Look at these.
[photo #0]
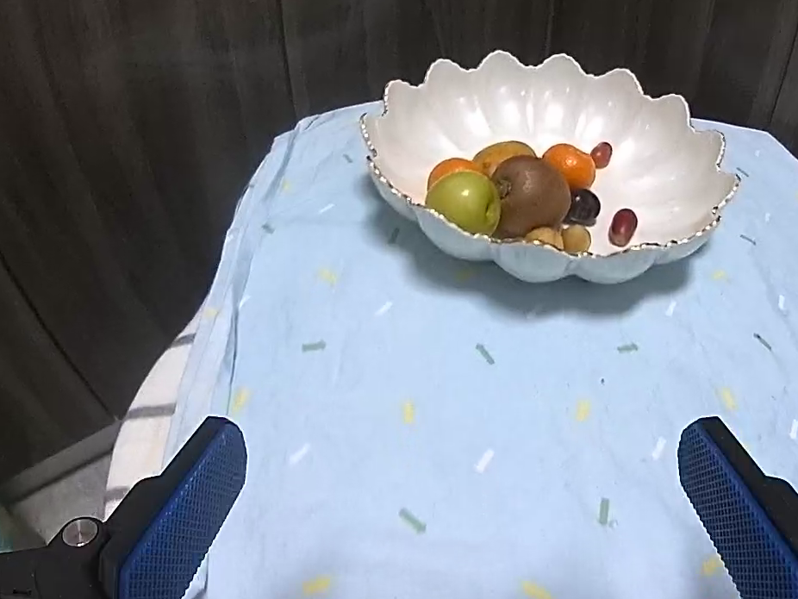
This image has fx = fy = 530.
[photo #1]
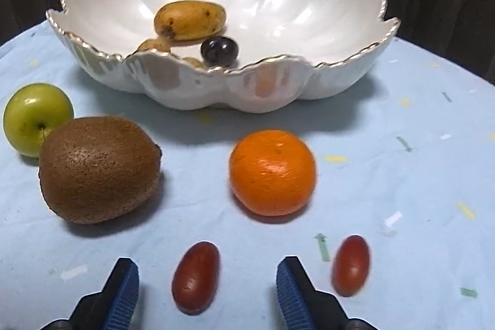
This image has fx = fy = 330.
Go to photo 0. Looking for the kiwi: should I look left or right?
right

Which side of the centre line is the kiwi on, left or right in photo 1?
left

